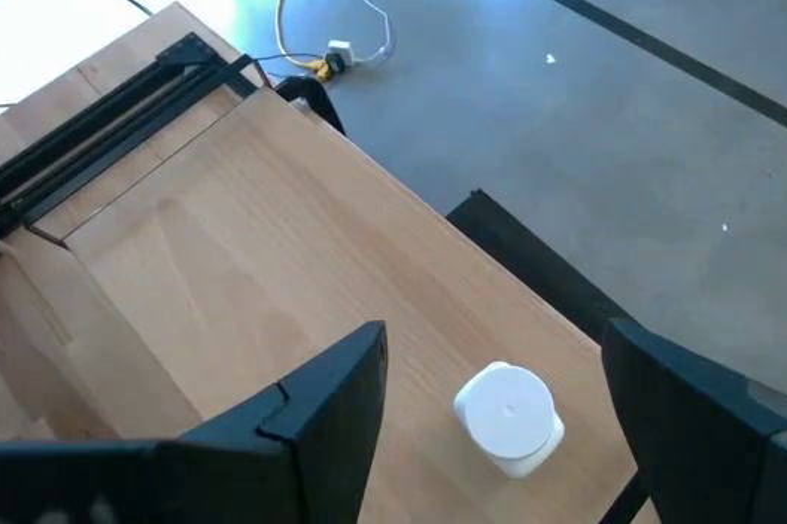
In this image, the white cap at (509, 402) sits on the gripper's right.
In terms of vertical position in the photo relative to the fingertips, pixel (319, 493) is further down.
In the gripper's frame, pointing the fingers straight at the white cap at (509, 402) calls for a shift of 1.2cm to the right and 7.7cm down.
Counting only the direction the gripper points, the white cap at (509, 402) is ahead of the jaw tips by 7.7cm.
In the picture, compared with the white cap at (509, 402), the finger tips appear higher.
